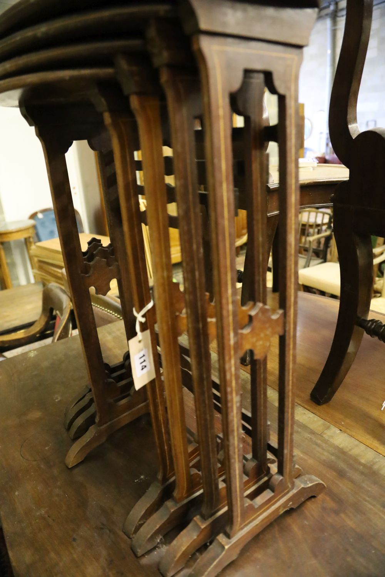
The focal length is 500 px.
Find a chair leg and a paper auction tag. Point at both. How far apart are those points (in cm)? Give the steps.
Chair leg: pixel (349, 304), depth ≈ 87.7 cm
Paper auction tag: pixel (141, 359), depth ≈ 65.3 cm
Difference across the image ≈ 34.8 cm
Depth difference = 87.7 − 65.3 = 22.4 cm
Distance = √(difference across the image² + depth difference²) = √(34.8² + 22.4²) = 41.4 cm
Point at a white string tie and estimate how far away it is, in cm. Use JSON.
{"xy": [141, 318], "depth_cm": 63.3}
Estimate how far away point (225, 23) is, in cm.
47.1
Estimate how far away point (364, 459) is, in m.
0.794
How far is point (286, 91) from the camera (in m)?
0.539
